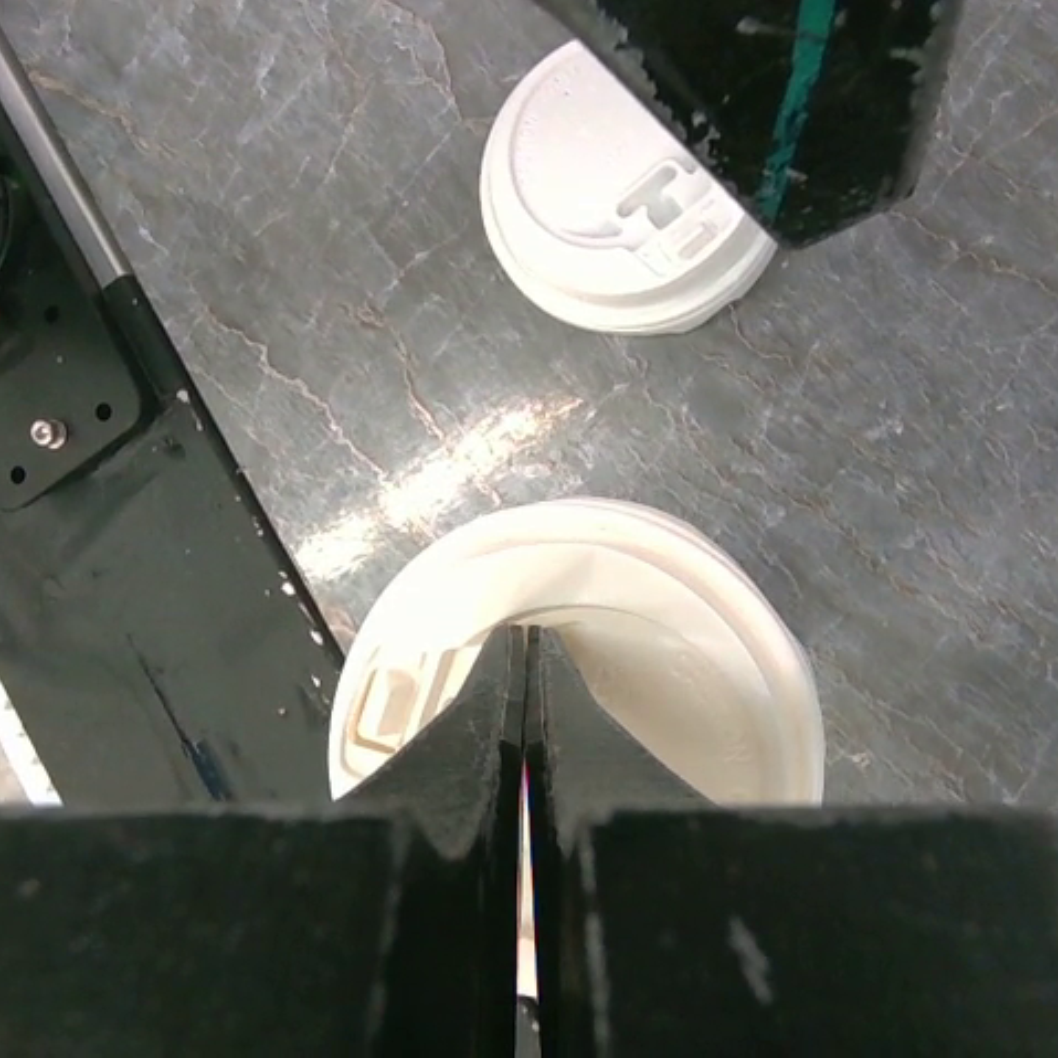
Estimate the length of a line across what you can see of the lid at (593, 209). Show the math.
Real span: about 8.4 cm
Edge pixels: (499, 115), (704, 320)
Apparent span = sqrt((704 - 499)^2 + (320 - 115)^2) = 290 px
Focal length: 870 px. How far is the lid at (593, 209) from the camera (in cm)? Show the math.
Depth = focal length * real span / apparent span = 870 * 8.4 / 290 = 25.2 cm
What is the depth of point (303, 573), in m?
0.284
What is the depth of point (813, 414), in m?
0.250
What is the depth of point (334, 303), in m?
0.282
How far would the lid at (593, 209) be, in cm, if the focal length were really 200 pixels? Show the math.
Depth = focal length * real span / apparent span = 200 * 8.4 / 290 = 5.8 cm
